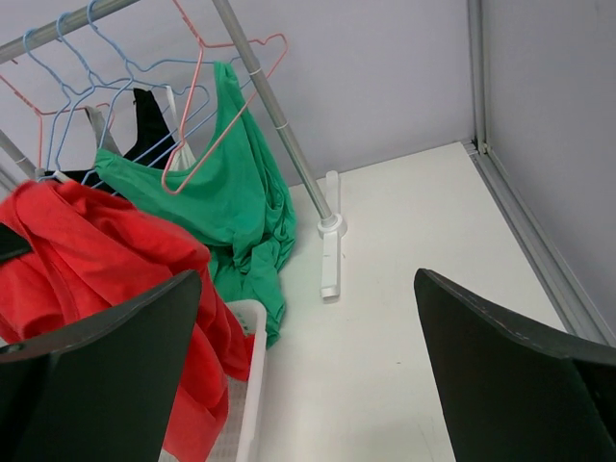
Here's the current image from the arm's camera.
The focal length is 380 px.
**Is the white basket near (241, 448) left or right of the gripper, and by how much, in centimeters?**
I need to move sideways to line up with the white basket near (241, 448), and the move is 7.3 cm left.

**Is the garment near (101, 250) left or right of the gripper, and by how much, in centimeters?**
I need to move sideways to line up with the garment near (101, 250), and the move is 17.9 cm left.

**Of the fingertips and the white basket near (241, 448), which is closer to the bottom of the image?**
The white basket near (241, 448) is closer to the bottom edge than the fingertips.

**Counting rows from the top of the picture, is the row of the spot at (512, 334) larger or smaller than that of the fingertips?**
The row number is larger for the spot at (512, 334).

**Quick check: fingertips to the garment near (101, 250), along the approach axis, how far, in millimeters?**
The approach depth from the fingertips to the garment near (101, 250) is about 114 mm.

